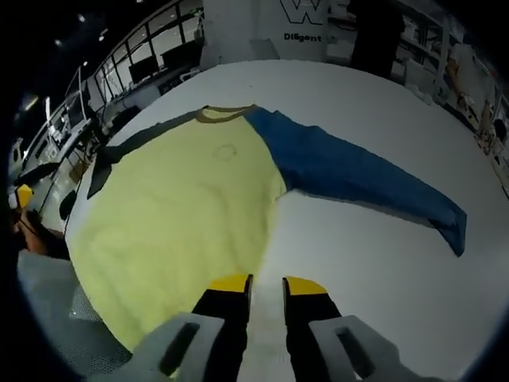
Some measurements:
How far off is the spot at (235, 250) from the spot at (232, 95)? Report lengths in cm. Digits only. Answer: 39.8
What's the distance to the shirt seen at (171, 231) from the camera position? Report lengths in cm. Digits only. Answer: 16.1
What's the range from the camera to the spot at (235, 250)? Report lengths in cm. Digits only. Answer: 14.5
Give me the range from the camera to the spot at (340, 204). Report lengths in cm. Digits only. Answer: 16.5
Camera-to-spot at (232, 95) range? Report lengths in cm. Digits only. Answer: 37.4
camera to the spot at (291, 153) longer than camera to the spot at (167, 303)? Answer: yes
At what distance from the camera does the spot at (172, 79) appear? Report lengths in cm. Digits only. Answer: 151.1
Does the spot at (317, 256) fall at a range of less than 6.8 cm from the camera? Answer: no
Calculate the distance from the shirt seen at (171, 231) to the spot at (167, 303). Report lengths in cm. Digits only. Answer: 7.8
